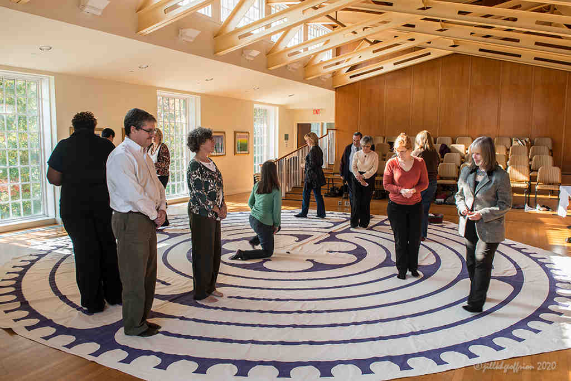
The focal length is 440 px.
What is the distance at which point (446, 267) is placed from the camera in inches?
205

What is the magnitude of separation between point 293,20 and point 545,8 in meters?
7.59

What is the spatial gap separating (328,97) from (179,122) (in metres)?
6.40

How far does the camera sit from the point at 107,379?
9.12 ft

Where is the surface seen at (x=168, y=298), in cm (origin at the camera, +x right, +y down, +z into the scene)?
(-110, 102, 412)

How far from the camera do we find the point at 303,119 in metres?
16.3

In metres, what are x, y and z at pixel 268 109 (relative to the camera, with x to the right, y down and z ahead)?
(-0.59, -2.84, 15.24)

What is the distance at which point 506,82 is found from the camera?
1250 cm

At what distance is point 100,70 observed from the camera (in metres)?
7.94

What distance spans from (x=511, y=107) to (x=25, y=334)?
42.4 ft

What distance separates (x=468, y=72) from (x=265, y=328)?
11.9m

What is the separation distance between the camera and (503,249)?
19.9ft

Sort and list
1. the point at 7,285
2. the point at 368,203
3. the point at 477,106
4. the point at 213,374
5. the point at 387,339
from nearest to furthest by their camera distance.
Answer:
the point at 213,374, the point at 387,339, the point at 7,285, the point at 368,203, the point at 477,106

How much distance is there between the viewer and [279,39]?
1048 centimetres

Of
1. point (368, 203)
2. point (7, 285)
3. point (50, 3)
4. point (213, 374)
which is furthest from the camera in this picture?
point (368, 203)

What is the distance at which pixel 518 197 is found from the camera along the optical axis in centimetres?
1089

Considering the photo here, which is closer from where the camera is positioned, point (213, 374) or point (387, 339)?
point (213, 374)

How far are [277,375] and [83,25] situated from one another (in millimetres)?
5566

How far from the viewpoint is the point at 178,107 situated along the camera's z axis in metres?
11.0

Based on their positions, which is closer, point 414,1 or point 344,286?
point 344,286

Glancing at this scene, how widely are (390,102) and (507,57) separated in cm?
344

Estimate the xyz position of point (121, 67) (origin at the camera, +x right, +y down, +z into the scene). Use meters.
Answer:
(-3.03, -2.27, 8.08)

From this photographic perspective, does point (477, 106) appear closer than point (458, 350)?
No
